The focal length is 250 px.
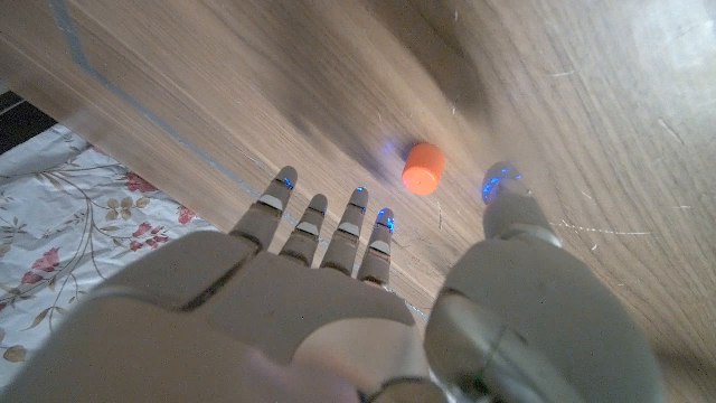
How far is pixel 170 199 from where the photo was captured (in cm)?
50.8

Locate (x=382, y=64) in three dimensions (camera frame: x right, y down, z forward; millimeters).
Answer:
(12, -82, 152)

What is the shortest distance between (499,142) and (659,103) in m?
0.07

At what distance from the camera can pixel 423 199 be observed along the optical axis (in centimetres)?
22.4

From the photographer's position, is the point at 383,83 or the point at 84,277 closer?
the point at 383,83

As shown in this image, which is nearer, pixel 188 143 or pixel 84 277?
pixel 188 143

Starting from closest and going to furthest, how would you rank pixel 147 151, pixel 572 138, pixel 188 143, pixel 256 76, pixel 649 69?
1. pixel 649 69
2. pixel 572 138
3. pixel 256 76
4. pixel 188 143
5. pixel 147 151

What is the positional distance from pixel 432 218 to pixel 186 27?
24.5cm

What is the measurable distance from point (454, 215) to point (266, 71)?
0.617 ft

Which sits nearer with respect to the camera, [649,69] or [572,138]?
[649,69]

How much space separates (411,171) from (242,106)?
164mm

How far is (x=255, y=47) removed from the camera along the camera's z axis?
177 millimetres

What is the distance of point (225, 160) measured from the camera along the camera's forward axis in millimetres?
308

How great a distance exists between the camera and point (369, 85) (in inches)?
6.49

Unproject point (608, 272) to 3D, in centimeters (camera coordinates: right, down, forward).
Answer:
(19.9, 4.7, 20.3)

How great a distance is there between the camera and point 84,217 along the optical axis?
0.44 m

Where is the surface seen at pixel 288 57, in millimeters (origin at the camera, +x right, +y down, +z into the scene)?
(-51, -97, 173)

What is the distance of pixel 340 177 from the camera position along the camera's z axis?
9.71 inches

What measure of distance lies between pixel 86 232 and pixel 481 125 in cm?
62.4

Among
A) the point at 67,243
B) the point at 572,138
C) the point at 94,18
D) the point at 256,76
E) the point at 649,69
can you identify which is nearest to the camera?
the point at 649,69

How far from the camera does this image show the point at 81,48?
10.06 inches

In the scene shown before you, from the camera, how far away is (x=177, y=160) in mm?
360

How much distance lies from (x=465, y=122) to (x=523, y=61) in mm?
40
